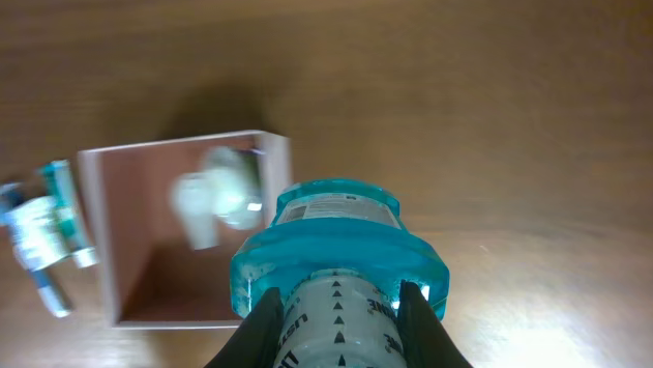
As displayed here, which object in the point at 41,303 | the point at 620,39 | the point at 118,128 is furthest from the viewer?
the point at 41,303

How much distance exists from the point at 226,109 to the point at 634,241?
488 mm

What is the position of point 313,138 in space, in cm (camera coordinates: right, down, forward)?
(-1.6, -5.5, 40.4)

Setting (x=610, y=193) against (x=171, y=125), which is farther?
(x=171, y=125)

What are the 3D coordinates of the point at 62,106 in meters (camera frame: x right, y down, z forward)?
(-0.358, -0.105, 0.448)

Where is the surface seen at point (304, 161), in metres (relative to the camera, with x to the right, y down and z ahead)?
(-0.026, -0.028, 0.407)

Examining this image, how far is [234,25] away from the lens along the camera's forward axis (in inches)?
16.06

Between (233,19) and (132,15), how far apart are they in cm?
13.7

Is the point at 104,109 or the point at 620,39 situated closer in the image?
the point at 620,39

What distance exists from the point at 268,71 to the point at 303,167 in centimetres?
12.5

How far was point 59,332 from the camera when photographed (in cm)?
47.5

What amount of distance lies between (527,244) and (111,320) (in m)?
0.466

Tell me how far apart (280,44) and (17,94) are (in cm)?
38.0

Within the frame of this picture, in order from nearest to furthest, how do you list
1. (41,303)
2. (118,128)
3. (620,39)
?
(620,39)
(118,128)
(41,303)

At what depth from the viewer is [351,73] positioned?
39.3 centimetres

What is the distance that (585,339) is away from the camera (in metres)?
0.379

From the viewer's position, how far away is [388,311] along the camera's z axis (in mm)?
87

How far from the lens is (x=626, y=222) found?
36.4cm

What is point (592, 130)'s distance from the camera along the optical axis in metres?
0.362

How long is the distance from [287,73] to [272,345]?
366 mm

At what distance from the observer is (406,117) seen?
1.272ft

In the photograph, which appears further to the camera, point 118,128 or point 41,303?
point 41,303

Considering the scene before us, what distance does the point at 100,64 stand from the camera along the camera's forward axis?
0.436 metres
